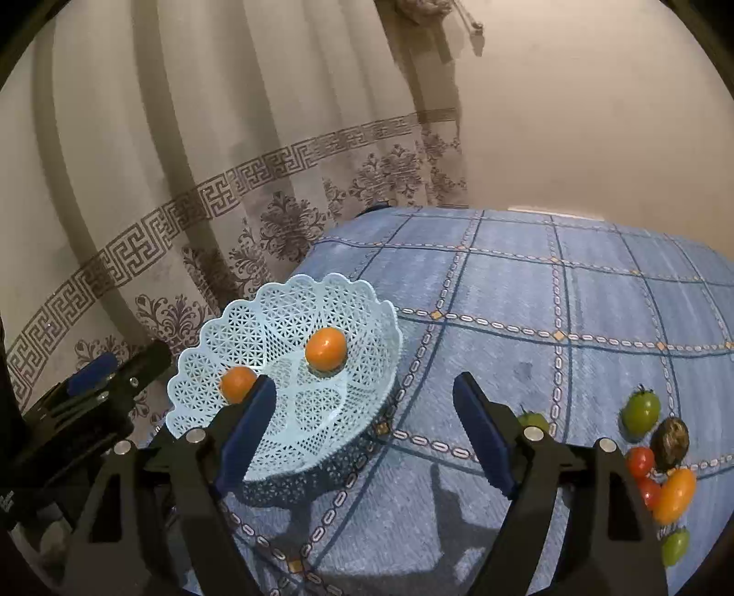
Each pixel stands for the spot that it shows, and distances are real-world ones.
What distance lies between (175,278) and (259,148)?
0.857 feet

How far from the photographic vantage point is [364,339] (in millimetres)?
255

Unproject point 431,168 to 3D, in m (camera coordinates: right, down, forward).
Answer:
(0.256, -0.513, 0.974)

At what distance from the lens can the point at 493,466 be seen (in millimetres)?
72

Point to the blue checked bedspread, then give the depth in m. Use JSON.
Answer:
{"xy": [528, 321], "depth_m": 0.243}

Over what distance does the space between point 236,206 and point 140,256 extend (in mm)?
143

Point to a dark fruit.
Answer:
[670,442]

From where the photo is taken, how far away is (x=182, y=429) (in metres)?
0.179

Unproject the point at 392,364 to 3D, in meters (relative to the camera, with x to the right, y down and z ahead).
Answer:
(0.020, 0.043, 0.196)

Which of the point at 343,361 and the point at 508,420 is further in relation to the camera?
the point at 343,361

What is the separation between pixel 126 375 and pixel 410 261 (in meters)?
0.331

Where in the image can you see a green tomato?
[641, 410]

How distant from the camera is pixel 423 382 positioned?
22.6cm

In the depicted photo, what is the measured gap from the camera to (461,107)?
0.819 meters

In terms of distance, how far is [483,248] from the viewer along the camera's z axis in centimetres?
35.0

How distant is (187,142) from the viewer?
9.86 inches

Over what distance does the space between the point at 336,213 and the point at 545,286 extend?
0.461 meters

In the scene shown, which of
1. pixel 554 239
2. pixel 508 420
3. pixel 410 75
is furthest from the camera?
pixel 410 75

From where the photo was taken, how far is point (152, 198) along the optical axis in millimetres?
234

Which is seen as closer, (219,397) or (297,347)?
(219,397)

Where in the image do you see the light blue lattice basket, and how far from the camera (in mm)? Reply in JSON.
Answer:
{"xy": [284, 362], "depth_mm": 280}

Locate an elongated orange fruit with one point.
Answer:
(674, 495)
